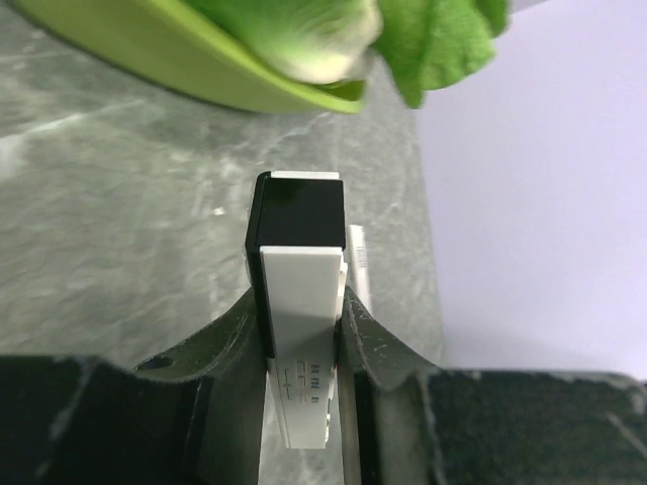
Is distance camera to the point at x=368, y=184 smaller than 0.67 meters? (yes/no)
Yes.
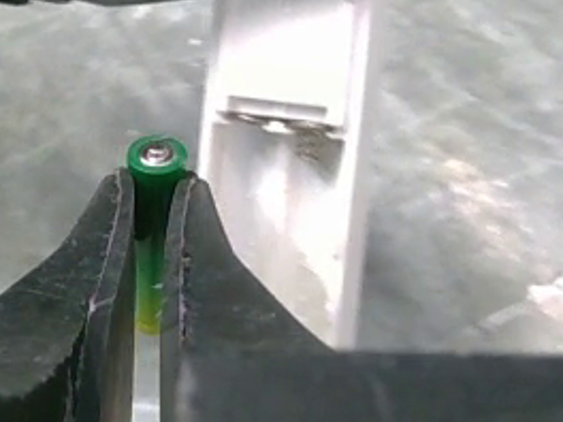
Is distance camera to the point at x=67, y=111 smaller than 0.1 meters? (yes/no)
No.
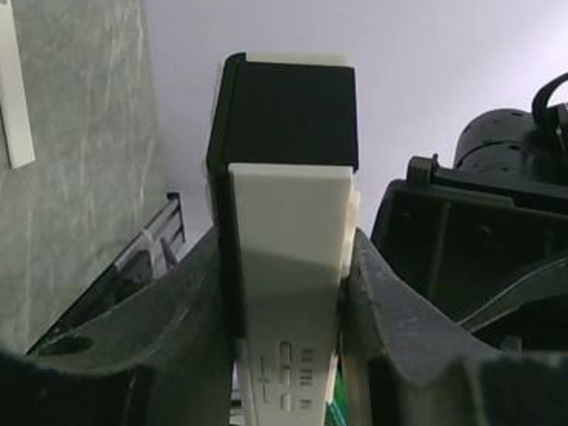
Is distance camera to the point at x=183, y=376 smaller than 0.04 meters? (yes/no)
No.
